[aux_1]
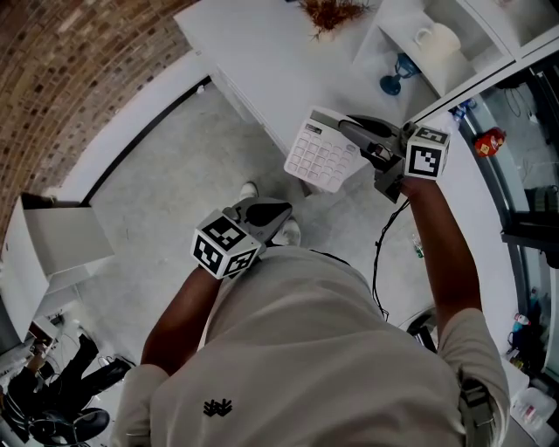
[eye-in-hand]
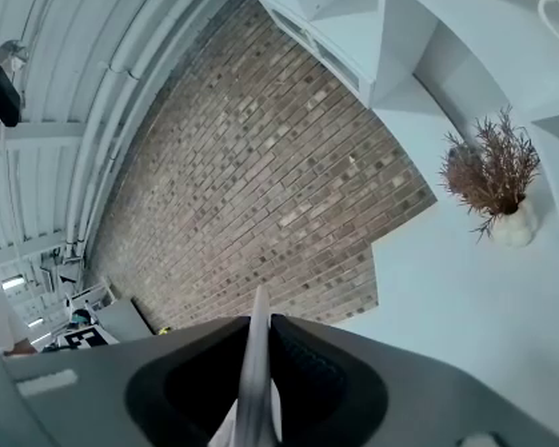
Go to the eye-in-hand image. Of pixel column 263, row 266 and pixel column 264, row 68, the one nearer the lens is pixel column 264, row 68.
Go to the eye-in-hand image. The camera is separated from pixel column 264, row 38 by 38 inches.
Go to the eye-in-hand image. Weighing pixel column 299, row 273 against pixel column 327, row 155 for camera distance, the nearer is pixel column 327, row 155.
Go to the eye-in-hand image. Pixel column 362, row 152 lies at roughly 38 inches from the camera.
